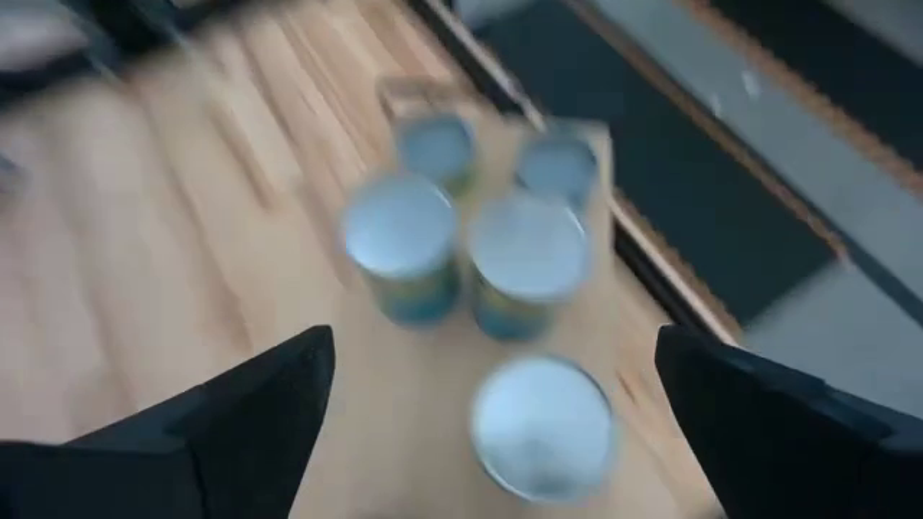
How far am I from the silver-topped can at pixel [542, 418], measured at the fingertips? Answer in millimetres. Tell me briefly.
About 133 mm from the silver-topped can at pixel [542, 418].

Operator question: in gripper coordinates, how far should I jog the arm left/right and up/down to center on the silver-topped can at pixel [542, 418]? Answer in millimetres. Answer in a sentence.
The alignment correction needed for the silver-topped can at pixel [542, 418] in the gripper's own frame is 29 mm right and 94 mm down.

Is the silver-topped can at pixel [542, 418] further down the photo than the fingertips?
Yes.

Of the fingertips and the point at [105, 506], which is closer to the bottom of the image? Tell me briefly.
The point at [105, 506] is closer to the bottom edge than the fingertips.

